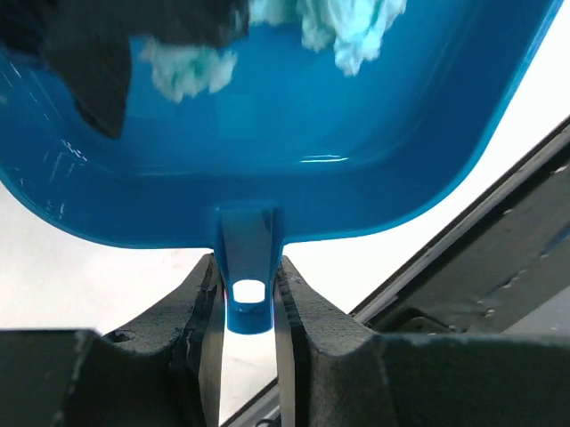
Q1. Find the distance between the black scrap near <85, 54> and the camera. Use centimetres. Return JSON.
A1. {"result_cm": 9.2}

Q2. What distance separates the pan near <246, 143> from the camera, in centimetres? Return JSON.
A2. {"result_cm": 11.5}

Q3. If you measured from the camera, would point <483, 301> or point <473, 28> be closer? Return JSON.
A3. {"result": "point <473, 28>"}

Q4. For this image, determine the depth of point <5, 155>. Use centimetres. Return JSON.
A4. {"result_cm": 8.5}

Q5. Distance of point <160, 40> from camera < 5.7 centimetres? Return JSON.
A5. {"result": false}

